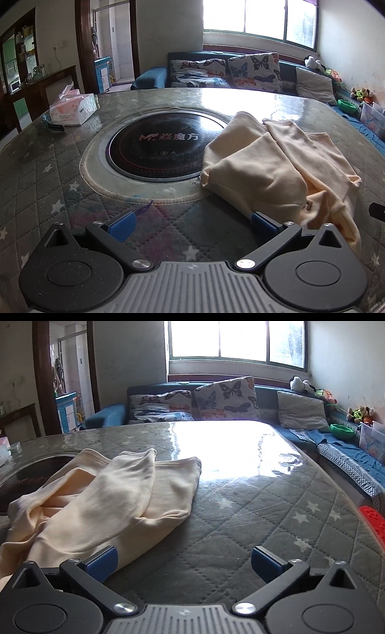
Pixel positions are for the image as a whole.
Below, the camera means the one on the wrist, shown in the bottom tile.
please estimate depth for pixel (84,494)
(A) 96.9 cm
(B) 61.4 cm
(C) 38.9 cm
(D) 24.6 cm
(D) 24.6 cm
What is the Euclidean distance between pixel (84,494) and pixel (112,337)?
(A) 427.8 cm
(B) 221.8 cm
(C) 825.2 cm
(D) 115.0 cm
(B) 221.8 cm
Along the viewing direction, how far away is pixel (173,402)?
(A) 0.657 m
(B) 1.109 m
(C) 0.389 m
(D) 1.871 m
(D) 1.871 m
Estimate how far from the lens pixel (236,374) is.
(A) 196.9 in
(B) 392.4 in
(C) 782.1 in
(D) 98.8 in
(D) 98.8 in
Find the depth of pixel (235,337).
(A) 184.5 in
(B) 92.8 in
(B) 92.8 in
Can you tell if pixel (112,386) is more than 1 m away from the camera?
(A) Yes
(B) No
(A) Yes
